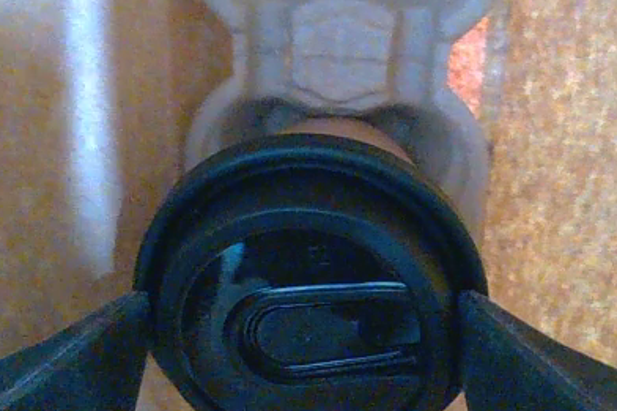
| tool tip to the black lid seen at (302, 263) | 0.024 metres. |
